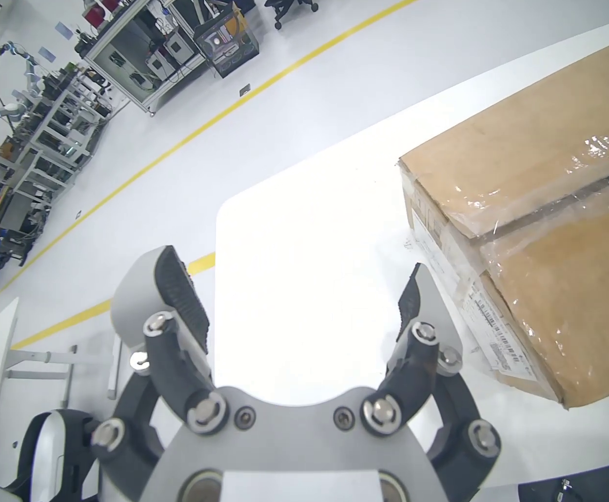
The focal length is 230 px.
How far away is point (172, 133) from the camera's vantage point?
7.774ft

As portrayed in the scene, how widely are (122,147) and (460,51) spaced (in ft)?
12.232

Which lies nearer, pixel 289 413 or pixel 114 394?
pixel 289 413

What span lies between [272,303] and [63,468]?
1681 mm

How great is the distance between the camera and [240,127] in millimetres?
1839

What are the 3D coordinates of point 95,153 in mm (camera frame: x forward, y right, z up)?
(3421, -3312, 1548)

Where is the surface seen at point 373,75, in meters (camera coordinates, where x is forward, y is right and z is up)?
(1.427, 0.432, 1.091)

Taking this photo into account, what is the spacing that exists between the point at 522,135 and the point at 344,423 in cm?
27.0

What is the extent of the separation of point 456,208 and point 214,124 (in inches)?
92.31

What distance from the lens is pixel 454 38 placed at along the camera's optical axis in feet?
4.184

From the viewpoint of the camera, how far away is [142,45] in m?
2.471

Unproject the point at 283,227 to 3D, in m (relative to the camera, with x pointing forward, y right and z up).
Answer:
(0.493, -0.045, 0.050)

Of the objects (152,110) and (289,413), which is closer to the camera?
(289,413)

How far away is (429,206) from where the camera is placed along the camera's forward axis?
21.9cm

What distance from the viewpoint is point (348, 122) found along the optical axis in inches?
54.00

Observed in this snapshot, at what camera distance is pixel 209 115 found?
215.6cm

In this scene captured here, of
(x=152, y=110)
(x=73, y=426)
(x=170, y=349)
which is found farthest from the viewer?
(x=152, y=110)

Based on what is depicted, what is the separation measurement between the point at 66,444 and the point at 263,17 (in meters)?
4.078

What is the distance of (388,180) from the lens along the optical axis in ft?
1.404

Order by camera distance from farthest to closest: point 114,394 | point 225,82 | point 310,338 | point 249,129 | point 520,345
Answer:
1. point 225,82
2. point 249,129
3. point 114,394
4. point 310,338
5. point 520,345

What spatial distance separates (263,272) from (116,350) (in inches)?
65.26

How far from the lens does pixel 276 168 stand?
1485 millimetres

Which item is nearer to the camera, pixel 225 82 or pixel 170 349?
pixel 170 349
